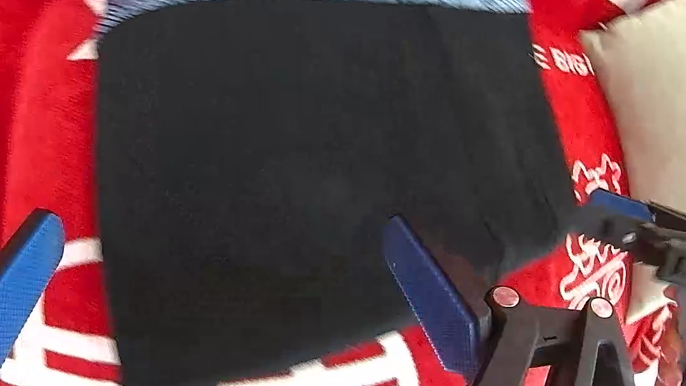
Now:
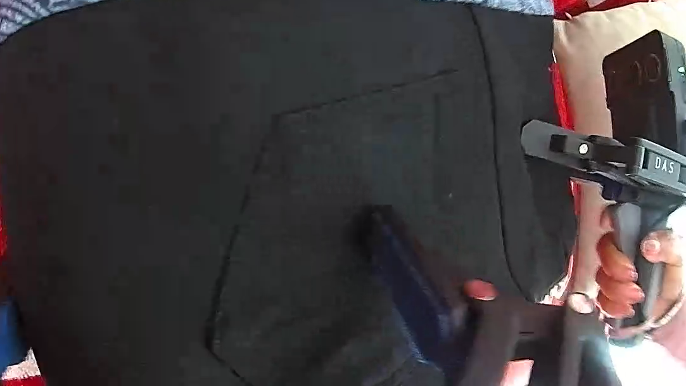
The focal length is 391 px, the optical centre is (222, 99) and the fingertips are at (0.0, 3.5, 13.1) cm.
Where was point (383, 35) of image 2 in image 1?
[334, 25]
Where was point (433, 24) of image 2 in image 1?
[382, 18]
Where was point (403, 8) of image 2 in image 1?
[353, 9]
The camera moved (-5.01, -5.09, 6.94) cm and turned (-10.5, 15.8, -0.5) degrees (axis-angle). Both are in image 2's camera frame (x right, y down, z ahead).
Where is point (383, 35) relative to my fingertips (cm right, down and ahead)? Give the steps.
In image 1: (334, 25)
Lens distortion: small
Without the rotation = (334, 25) rotated by (10.5, -15.8, 0.5) degrees = (227, -48)
Disparity in x = 227 - 383 = -156 px
Pixels from centre = 227 - 222 = 5 px
Depth = (focal length * move right - pixels from centre * move ahead) / disparity = (391 * (-5.01) - 5 * 6.94) / (-156) = (-1958.91 - 34.7) / (-156) = -1993.61 / (-156) = 12.8 cm
Right of the camera: about 5.7 cm
Down from the camera: about -2.2 cm
Offset = (right, down, depth) - fingertips = (5.7, -2.2, 12.8) - (0.0, 3.5, 13.1) = (5.7, -5.7, -0.3) cm
If I closed now, would that point be between the fingertips? no
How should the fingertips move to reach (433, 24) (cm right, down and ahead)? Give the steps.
In image 1: (382, 18)
Lens distortion: large, but it mostly cancels out here
Without the rotation = (382, 18) rotated by (10.5, -15.8, 0.5) degrees = (272, -51)
Disparity in x = 272 - 433 = -161 px
Pixels from centre = 272 - 222 = 50 px
Depth = (focal length * move right - pixels from centre * move ahead) / disparity = (391 * (-5.01) - 50 * 6.94) / (-161) = (-1958.91 - 347) / (-161) = -2305.91 / (-161) = 14.3 cm
Right of the camera: about 8.7 cm
Down from the camera: about -3.1 cm
Offset = (right, down, depth) - fingertips = (8.7, -3.1, 14.3) - (0.0, 3.5, 13.1) = (8.7, -6.6, 1.2) cm
If I closed now, would that point be between the fingertips? no
